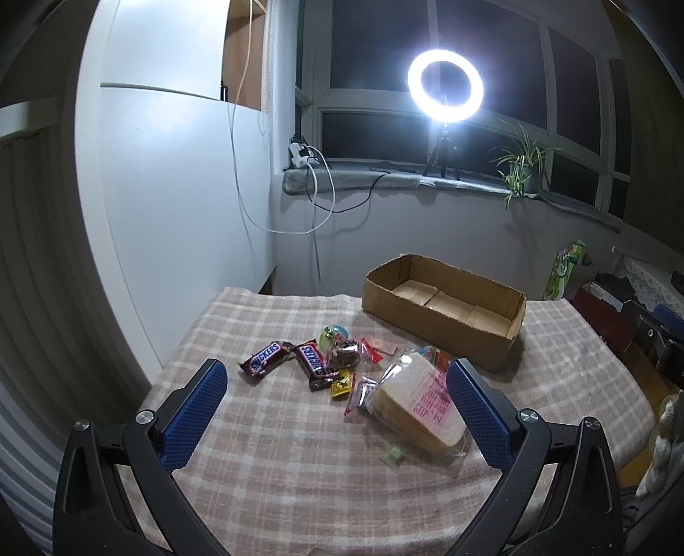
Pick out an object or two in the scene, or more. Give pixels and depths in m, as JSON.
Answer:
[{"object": "small yellow sachet", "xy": [340, 386], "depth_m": 0.301}, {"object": "red wrapped sweet", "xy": [375, 348], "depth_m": 0.368}]

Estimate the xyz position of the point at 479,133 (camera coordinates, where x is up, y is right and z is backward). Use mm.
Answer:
(928, 871, -1247)

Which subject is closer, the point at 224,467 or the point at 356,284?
the point at 224,467

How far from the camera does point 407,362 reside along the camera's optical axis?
270 mm

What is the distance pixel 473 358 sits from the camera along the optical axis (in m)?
0.330

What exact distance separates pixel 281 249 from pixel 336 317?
20.54 inches

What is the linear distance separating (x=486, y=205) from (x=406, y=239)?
0.308m

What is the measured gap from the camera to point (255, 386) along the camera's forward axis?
0.992 ft

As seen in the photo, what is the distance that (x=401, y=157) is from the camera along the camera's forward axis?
4.619ft

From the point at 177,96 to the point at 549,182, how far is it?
2065 millimetres

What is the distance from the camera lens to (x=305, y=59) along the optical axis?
1.073 m

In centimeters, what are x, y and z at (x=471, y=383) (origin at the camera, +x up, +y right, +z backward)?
(-3.7, 5.0, -8.5)

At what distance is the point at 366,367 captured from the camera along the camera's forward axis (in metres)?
0.341

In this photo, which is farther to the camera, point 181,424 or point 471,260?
point 471,260

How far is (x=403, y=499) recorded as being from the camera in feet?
0.582

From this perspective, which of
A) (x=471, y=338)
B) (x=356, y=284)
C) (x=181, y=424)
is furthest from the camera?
(x=356, y=284)

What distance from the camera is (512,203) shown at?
0.731 metres

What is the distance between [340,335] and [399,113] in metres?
1.415
